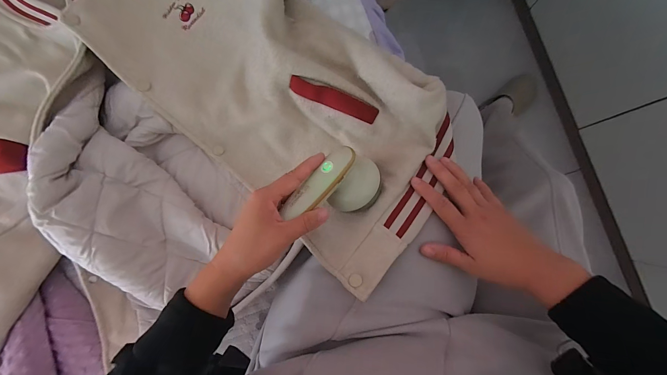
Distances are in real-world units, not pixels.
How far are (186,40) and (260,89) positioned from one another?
14.7 cm

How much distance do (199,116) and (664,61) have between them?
0.97 metres

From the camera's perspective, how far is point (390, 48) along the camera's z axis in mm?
456

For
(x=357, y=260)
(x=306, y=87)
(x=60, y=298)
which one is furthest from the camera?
(x=60, y=298)

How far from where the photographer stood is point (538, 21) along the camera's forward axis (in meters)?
0.93

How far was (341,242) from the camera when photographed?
13.29 inches

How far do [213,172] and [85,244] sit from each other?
176 mm

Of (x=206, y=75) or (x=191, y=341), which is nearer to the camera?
(x=191, y=341)

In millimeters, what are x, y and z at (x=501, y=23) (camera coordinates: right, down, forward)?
(625, -610, 1040)

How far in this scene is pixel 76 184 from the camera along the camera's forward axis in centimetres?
37.0

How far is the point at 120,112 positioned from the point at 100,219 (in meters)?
0.16

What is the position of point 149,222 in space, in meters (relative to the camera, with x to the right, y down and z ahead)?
(-0.256, 0.049, 0.391)

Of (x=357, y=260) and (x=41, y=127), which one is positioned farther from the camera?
(x=41, y=127)

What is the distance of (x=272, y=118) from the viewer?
1.267ft

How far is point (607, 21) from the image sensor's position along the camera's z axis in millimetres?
744

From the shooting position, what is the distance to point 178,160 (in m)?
0.43

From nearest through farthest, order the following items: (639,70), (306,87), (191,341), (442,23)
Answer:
(191,341) → (306,87) → (639,70) → (442,23)

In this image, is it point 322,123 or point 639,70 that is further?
point 639,70

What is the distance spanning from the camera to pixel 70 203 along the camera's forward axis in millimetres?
351

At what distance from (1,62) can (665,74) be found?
1235 mm

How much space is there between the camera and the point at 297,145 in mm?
402

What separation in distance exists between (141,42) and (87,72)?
84 millimetres

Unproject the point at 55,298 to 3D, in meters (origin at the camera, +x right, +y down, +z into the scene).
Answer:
(-0.417, 0.166, 0.421)
